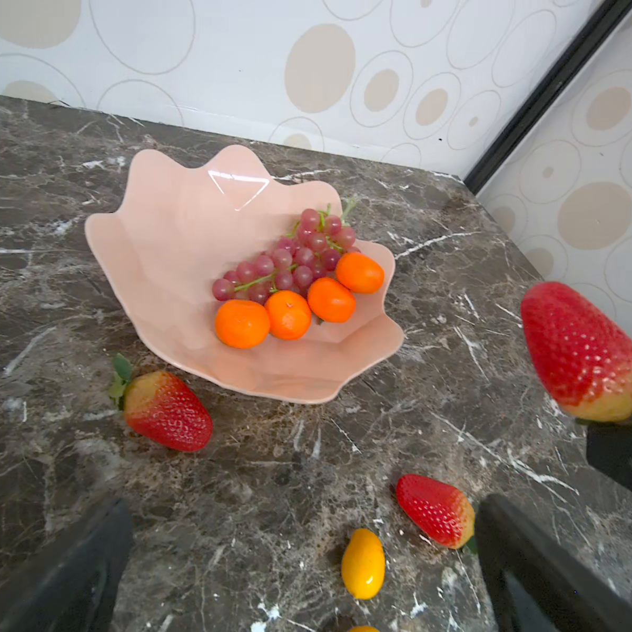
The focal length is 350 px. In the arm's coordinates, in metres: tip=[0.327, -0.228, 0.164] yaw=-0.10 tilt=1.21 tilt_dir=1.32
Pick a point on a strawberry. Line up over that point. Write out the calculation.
Strawberry: at (582, 351)
Spot straight below the gripper: (197, 588)
Gap right in the picture ≈ 0.115 m
Gap up in the picture ≈ 0.060 m
Picture right, in the arm's axes = (cos(yaw), sin(yaw)) = (cos(-0.10), sin(-0.10)) = (0.995, -0.100)
Picture up, in the arm's axes = (-sin(yaw), cos(yaw)) = (0.100, 0.995)
Move = gap right * picture right + gap up * picture up = 0.115 * (0.995, -0.100) + 0.060 * (0.100, 0.995) = (0.120, 0.048) m
New position = tip + move = (0.327, -0.228) + (0.120, 0.048) = (0.447, -0.180) m
Distance to move = sqrt(0.120^2 + 0.048^2) = 0.129 m
Already lined up (within 0.02 m)? 0.129 >= 0.02, so no
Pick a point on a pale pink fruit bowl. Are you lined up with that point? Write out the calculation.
Pale pink fruit bowl: at (155, 246)
Spot straight below the gripper: (197, 588)
Gap right in the picture ≈ -0.077 m
Gap up in the picture ≈ 0.210 m
Picture right, in the arm's axes = (cos(yaw), sin(yaw)) = (cos(-0.10), sin(-0.10)) = (0.995, -0.100)
Picture up, in the arm's axes = (-sin(yaw), cos(yaw)) = (0.100, 0.995)
Move = gap right * picture right + gap up * picture up = -0.077 * (0.995, -0.100) + 0.210 * (0.100, 0.995) = (-0.056, 0.217) m
New position = tip + move = (0.327, -0.228) + (-0.056, 0.217) = (0.271, -0.011) m
Distance to move = sqrt((-0.056)^2 + 0.217^2) = 0.224 m
Lined up (within 0.02 m)? 0.224 >= 0.02, so no
